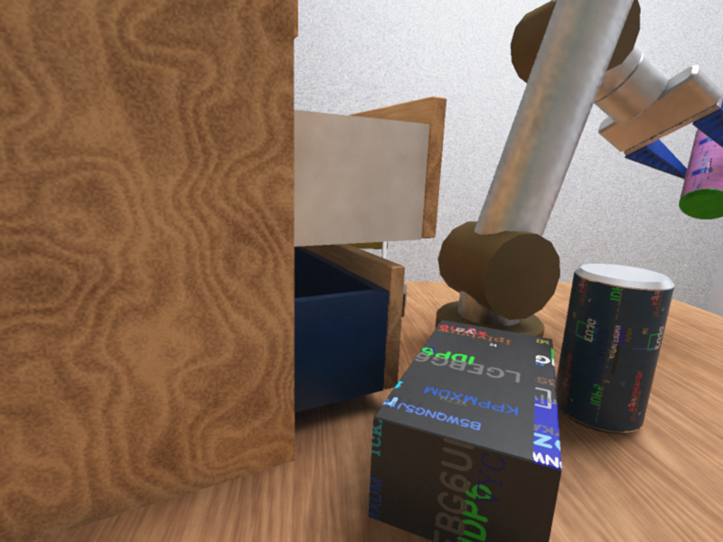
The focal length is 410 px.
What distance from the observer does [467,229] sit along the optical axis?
465mm

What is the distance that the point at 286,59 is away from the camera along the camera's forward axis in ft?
0.703

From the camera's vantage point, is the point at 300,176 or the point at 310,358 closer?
the point at 300,176

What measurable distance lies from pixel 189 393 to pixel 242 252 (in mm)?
85

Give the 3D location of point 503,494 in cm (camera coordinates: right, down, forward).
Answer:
(6.8, 10.7, 19.6)

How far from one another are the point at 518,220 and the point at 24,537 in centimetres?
43.2

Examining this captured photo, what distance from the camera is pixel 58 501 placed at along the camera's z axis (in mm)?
211

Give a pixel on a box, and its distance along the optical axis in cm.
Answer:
[470,440], 20.0 cm

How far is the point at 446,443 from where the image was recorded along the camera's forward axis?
0.202m

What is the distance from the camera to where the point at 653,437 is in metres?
0.314

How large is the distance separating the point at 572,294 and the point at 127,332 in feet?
1.021

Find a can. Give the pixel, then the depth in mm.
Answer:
[612, 345], 300 mm

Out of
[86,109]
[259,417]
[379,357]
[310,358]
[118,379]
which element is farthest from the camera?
[379,357]

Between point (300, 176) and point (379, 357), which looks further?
point (379, 357)

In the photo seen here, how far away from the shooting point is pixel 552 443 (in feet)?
0.658

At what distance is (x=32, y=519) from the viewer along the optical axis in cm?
20.7

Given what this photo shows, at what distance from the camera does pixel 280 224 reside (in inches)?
9.17

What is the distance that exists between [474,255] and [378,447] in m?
0.253

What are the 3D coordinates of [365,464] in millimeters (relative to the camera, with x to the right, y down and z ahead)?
(3, 129, 273)
